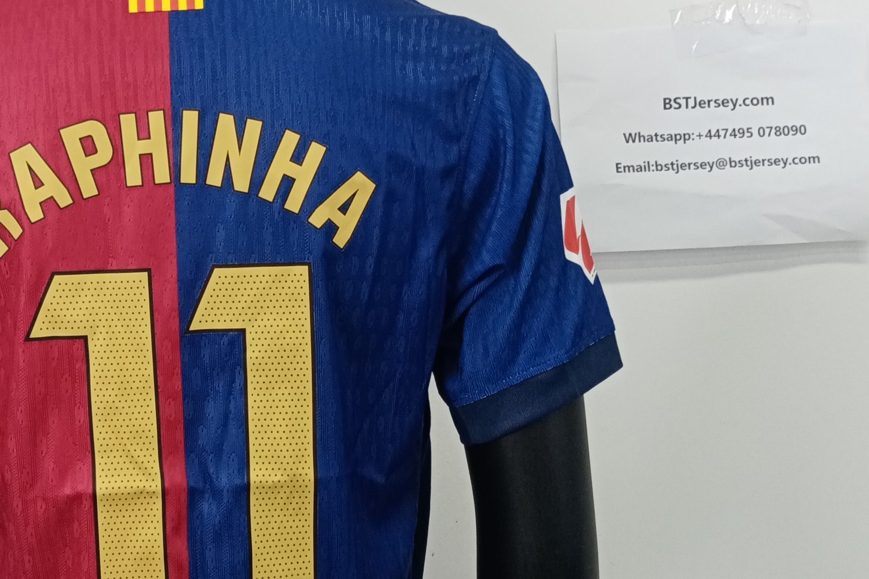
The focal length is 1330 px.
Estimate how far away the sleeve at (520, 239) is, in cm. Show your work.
Endpoints: (496, 36), (597, 384)
Real size ≈ 25.6 cm
Size in the image = √((597 - 496)² + (384 - 36)²) = 362 px
Depth = focal length · real size / size in the image = 1330 · 25.6 / 362 = 94.1 cm
